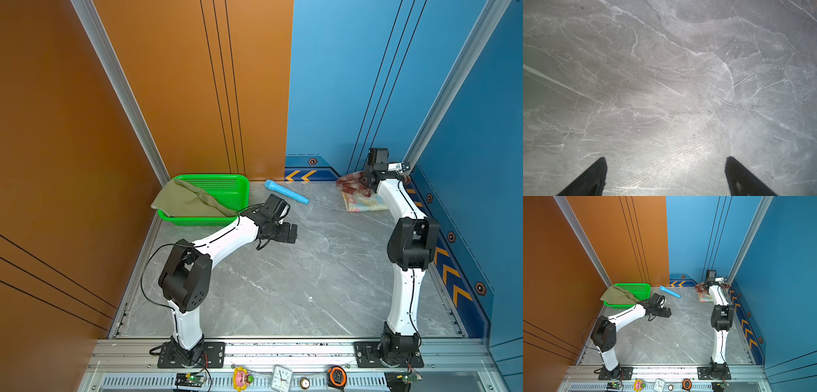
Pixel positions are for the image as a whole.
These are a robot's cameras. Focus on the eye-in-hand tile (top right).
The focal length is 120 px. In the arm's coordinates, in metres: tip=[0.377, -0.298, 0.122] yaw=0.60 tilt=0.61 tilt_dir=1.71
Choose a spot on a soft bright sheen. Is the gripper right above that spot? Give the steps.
Soft bright sheen: at (685, 157)
Spot straight below the gripper: (646, 133)
Offset right in the image ~ 0.069 m
Offset up in the image ~ -0.043 m
Image right, in the arm's axes = (cos(yaw), sin(yaw)) = (cos(0.60), sin(0.60)) = (0.825, 0.565)
Image up, in the arm's axes = (-sin(yaw), cos(yaw)) = (-0.565, 0.825)
Move = offset right * image right + offset up * image up = 0.069 * (0.825, 0.565) + (-0.043) * (-0.565, 0.825) = (0.081, 0.004) m
New position = tip + move = (0.377, -0.298) + (0.081, 0.004) = (0.458, -0.294) m
Length of the move = sqrt(0.081**2 + 0.004**2) = 0.081 m
Lined up (within 0.02 m)? 0.081 >= 0.02, so no
